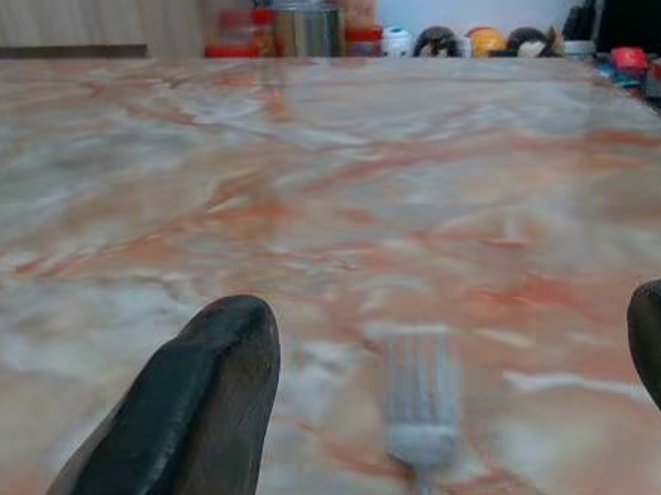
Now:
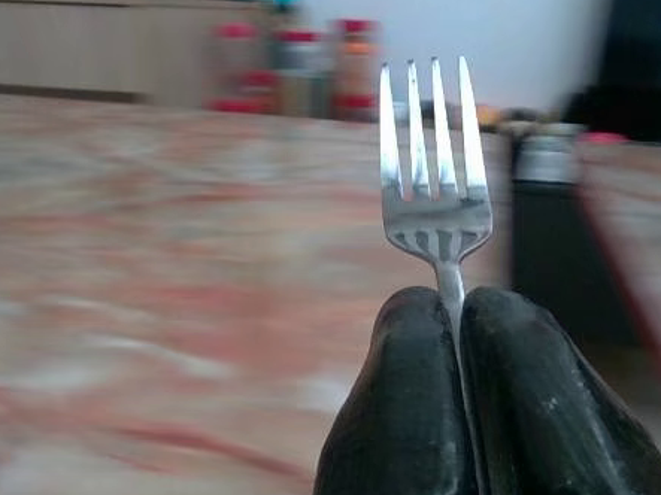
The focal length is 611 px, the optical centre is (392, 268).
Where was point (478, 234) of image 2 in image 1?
moved
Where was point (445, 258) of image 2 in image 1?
moved
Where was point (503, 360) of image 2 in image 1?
on the gripper
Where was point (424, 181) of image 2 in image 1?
moved
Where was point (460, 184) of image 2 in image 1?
moved
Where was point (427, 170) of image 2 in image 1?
moved
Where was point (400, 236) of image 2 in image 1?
moved
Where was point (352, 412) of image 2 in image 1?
on the gripper
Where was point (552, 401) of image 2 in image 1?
on the gripper
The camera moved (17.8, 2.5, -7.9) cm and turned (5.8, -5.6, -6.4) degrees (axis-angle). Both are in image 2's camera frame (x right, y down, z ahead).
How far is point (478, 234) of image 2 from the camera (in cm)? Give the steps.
Match in image 1: it moved, so can't triangulate
Depth by eye ~ 12.3 cm
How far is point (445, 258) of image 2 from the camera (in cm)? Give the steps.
Match in image 1: it moved, so can't triangulate
Depth by eye ~ 12.0 cm
